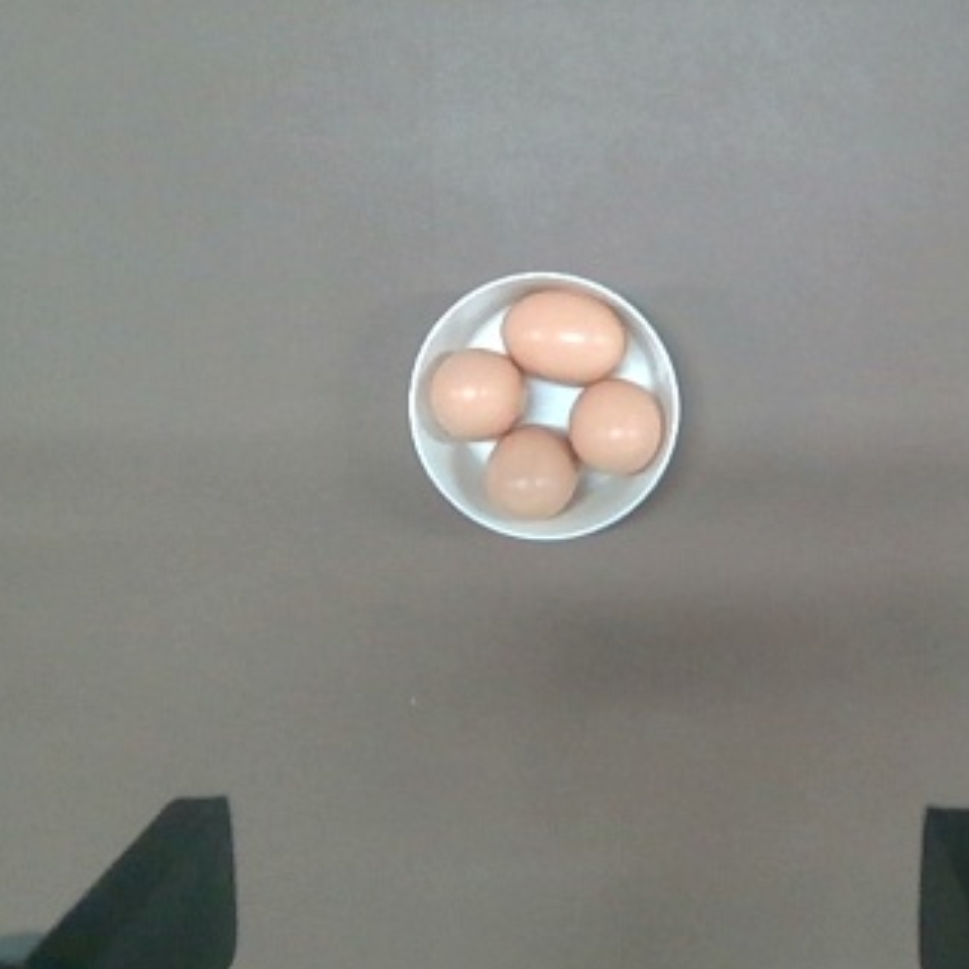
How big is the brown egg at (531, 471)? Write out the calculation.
Real size ≈ 4.2 cm
Opposite edges: (531, 425), (531, 519)
Size in the image = 519 − 425 = 94 px
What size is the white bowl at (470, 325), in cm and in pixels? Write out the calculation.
Real size ≈ 12.0 cm
Opposite edges: (545, 274), (545, 540)
Size in the image = 540 − 274 = 266 px
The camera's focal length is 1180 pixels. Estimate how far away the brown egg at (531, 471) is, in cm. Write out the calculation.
Distance from the camera = focal length × real size ÷ size in the image = 1180 × 4.2 ÷ 94 = 52.7 cm
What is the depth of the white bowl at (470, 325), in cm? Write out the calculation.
Distance from the camera = focal length × real size ÷ size in the image = 1180 × 12.0 ÷ 266 = 53.2 cm
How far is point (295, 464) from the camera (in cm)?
56.8
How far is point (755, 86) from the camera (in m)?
0.54
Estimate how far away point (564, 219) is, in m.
0.55
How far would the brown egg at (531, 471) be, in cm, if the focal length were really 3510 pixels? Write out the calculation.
Distance from the camera = focal length × real size ÷ size in the image = 3510 × 4.2 ÷ 94 = 156.8 cm
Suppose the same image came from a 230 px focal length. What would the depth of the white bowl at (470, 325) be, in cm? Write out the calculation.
Distance from the camera = focal length × real size ÷ size in the image = 230 × 12.0 ÷ 266 = 10.4 cm
